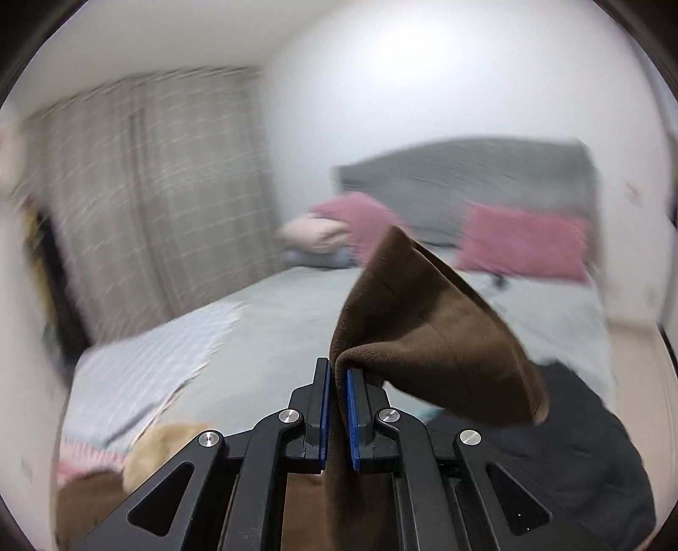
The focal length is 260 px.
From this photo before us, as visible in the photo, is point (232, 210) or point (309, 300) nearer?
point (309, 300)

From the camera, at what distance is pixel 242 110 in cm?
206.0

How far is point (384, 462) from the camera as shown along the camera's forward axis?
0.224 feet

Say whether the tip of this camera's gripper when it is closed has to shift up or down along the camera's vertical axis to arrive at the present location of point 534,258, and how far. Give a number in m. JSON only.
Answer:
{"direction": "up", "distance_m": 0.194}

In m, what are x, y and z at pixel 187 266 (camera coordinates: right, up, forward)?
(-1.360, 0.250, 2.021)

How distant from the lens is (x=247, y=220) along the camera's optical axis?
93.33 inches

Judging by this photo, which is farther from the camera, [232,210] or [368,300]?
[232,210]

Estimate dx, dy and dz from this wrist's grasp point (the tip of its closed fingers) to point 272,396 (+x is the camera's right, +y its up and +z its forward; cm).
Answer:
(-16.8, -21.0, 46.1)

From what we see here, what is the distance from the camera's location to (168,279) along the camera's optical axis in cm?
191.4

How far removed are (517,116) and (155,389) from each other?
6.494 ft

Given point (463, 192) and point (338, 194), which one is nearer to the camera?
point (463, 192)

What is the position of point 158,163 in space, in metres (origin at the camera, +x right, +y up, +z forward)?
(-1.592, 1.146, 1.658)

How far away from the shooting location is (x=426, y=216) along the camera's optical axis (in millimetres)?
1440

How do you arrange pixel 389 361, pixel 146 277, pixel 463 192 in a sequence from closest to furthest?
pixel 389 361, pixel 463 192, pixel 146 277

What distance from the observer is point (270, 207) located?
2.517m

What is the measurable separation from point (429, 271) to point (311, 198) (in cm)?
224.8

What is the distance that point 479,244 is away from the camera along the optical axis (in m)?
1.076

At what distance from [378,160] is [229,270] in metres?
1.644

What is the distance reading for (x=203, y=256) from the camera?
2.123 metres

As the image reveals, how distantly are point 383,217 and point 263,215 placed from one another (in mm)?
1464

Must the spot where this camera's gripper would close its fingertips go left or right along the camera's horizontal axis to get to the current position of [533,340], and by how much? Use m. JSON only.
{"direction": "right", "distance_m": 0.534}

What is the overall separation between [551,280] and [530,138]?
760 millimetres

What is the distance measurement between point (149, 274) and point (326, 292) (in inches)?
65.98

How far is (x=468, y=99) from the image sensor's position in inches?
41.17

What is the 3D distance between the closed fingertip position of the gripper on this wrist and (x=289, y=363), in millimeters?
628

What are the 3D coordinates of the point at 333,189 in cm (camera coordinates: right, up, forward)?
(-6.3, 85.8, 200.5)

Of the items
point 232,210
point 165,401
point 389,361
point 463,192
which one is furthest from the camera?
point 232,210
